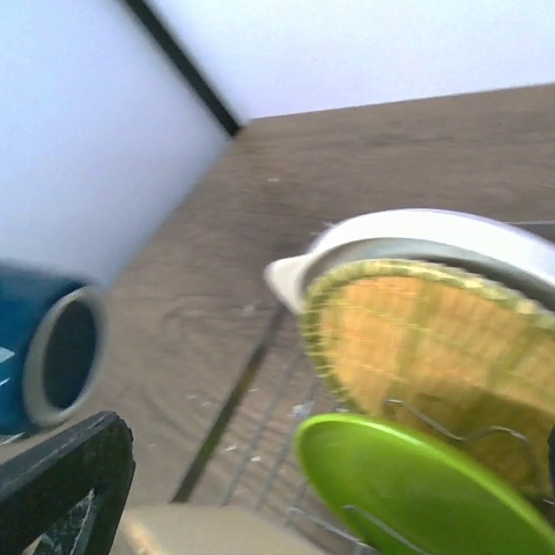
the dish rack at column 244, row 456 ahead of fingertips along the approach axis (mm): 222
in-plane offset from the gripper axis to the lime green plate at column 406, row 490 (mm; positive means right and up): [33, -115]
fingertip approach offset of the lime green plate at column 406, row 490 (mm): 83
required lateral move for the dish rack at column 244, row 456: left
